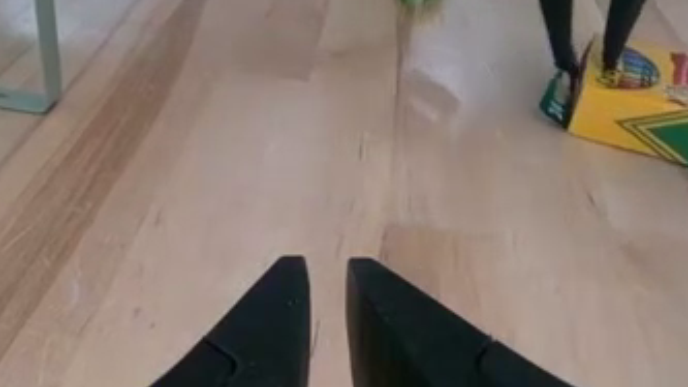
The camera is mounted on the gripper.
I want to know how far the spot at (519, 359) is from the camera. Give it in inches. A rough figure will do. The camera is 3 in from the spot at (519, 359).
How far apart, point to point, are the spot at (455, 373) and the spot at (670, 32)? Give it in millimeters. 465 mm or so.
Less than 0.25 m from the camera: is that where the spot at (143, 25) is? No
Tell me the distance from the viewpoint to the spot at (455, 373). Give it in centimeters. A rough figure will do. Estimated at 7 cm.
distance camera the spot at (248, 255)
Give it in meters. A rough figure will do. It's roughly 0.24 m from the lens.
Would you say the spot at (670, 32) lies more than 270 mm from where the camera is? Yes
